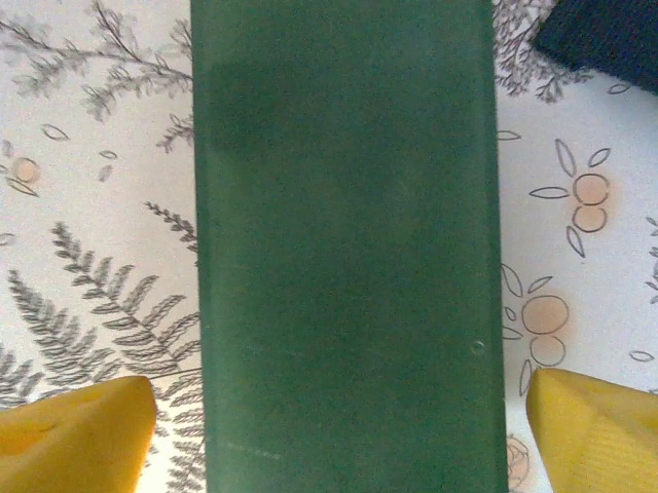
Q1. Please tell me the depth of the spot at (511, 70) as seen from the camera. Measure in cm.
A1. 11.1

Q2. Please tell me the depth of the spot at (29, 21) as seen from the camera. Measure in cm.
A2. 11.9

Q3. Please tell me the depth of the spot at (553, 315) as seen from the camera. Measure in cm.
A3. 11.1

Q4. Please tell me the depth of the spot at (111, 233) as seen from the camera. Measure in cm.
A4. 11.7

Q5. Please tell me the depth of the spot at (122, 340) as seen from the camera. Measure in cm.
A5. 11.7

